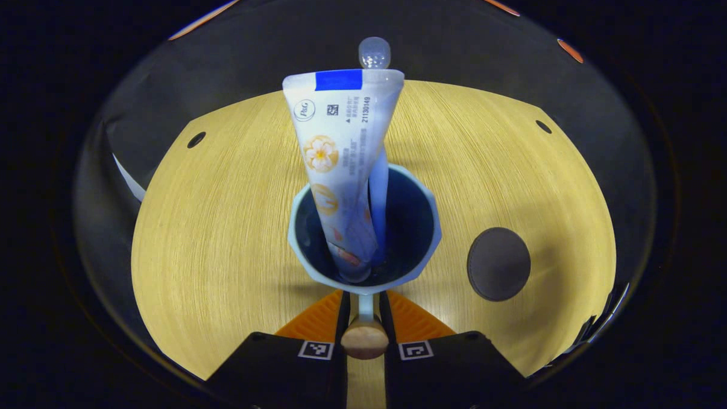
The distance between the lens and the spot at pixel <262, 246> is 20.2 cm.
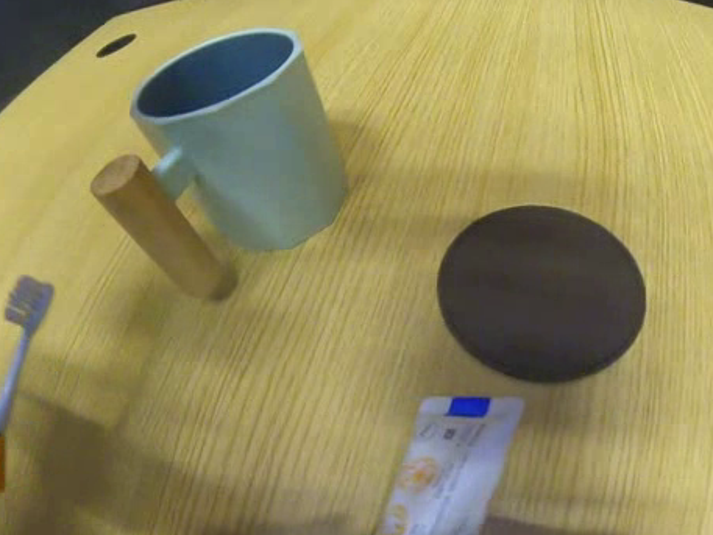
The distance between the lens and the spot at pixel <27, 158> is 39.4 cm.
